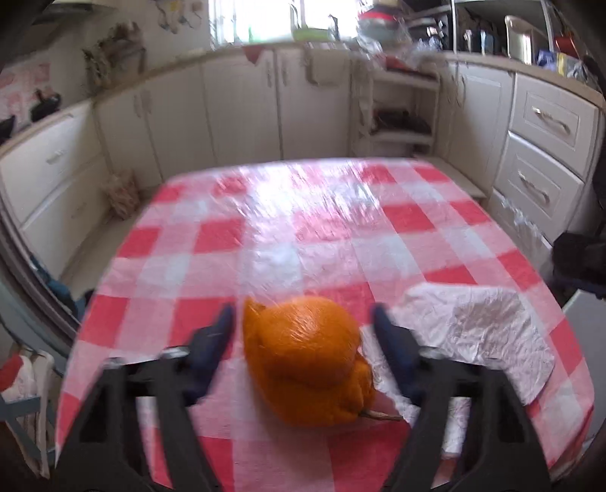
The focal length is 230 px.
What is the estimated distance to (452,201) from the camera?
277 mm

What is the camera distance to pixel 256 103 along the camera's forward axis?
97.7cm

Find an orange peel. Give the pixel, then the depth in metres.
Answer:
(306,355), 0.085 metres

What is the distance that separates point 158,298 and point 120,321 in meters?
0.045

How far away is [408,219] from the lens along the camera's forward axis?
0.249 metres

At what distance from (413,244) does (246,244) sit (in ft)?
0.550

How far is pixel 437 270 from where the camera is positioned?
0.189 meters

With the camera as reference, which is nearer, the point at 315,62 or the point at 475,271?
the point at 475,271

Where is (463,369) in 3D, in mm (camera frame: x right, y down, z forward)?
(60, 46, 62)

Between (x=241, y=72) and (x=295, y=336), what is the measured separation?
3.904ft

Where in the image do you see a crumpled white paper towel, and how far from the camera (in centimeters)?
[476, 332], 13.2 centimeters

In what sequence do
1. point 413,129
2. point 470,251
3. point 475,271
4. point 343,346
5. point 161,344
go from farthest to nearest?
point 413,129 → point 470,251 → point 475,271 → point 161,344 → point 343,346

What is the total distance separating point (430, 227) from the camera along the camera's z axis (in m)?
0.237

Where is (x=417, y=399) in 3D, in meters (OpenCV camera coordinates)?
(0.038, 0.051, 0.058)

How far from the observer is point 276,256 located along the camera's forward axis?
0.212 metres

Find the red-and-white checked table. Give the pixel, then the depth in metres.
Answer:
(303, 234), 0.234 metres

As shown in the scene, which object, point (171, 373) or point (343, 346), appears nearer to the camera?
point (171, 373)

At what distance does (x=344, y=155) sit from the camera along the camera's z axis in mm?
1190

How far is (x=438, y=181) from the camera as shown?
323 mm

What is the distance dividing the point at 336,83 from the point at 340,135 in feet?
0.966
